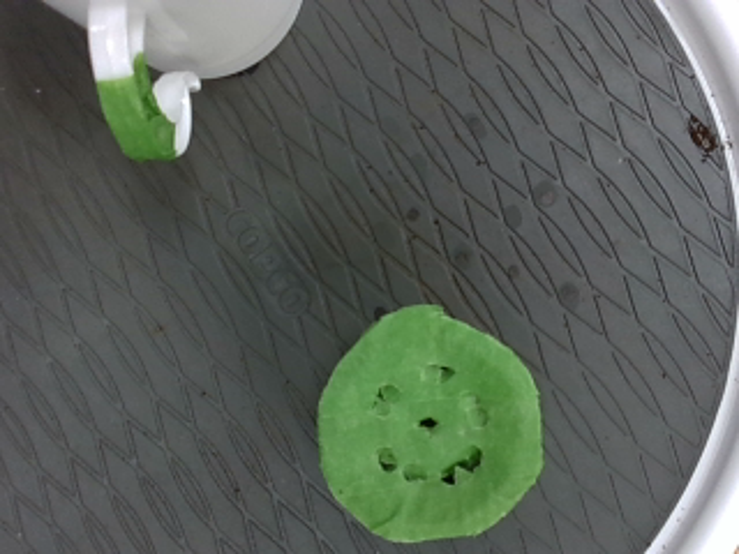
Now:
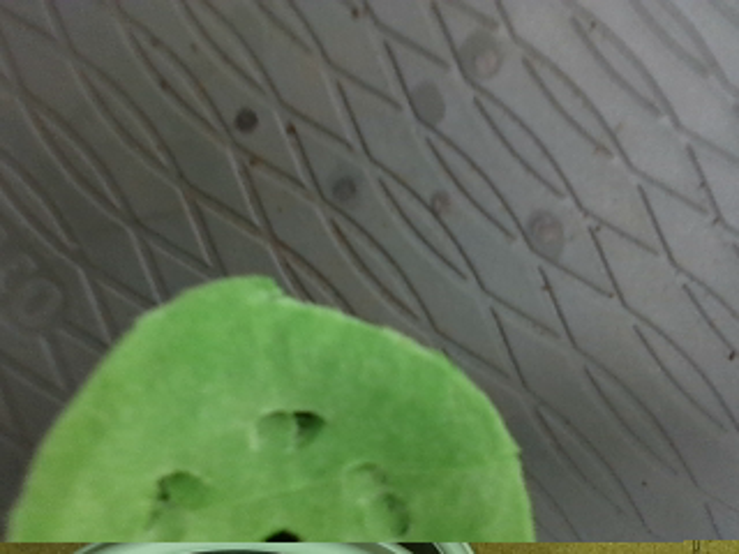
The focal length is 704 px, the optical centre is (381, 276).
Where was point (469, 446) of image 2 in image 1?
[518, 390]
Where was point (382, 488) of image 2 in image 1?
[476, 404]
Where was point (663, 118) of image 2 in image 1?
[642, 240]
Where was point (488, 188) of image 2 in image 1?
[540, 266]
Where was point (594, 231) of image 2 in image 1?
[596, 298]
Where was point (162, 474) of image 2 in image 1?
[382, 385]
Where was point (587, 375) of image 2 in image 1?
[583, 375]
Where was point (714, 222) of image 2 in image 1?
[663, 301]
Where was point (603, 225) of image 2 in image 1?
[602, 295]
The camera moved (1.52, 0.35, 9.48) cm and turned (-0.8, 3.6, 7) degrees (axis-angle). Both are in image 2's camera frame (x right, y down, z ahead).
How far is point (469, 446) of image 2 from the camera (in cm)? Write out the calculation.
Match in image 1: (518, 390)
Lens distortion: small
Corrected for the turn = (518, 390) rotated by (0.8, -3.6, -7) degrees = (485, 364)
Parallax in y = 364 − 446 = -82 px
Pixels from centre = 364 − 276 = 88 px
Depth = (focal length × move down − pixels from centre × move ahead) ÷ parallax = (704 × 0.35 − 88 × 9.48) ÷ (-82) = (246.4 − 834.24) ÷ (-82) = -587.84 ÷ (-82) = 7.2 cm
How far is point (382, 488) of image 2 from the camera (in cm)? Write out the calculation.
Match in image 1: (476, 404)
Lens distortion: small
Corrected for the turn = (476, 404) rotated by (0.8, -3.6, -7) degrees = (445, 383)
Parallax in y = 383 − 488 = -105 px
Pixels from centre = 383 − 276 = 107 px
Depth = (focal length × move down − pixels from centre × move ahead) ÷ parallax = (704 × 0.35 − 107 × 9.48) ÷ (-105) = (246.4 − 1014.36) ÷ (-105) = -767.96 ÷ (-105) = 7.3 cm
